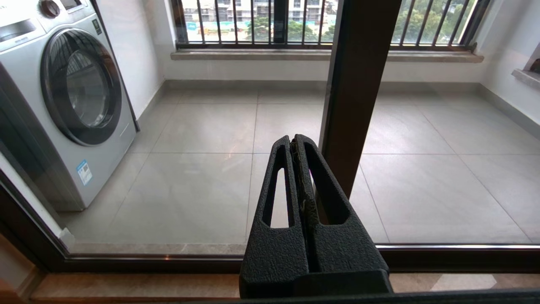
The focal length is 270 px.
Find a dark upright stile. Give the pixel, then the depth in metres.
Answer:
[358, 84], 0.465 metres

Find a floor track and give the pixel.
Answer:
(127, 261)

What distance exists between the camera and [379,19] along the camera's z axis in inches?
15.61

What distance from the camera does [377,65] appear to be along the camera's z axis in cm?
44.2
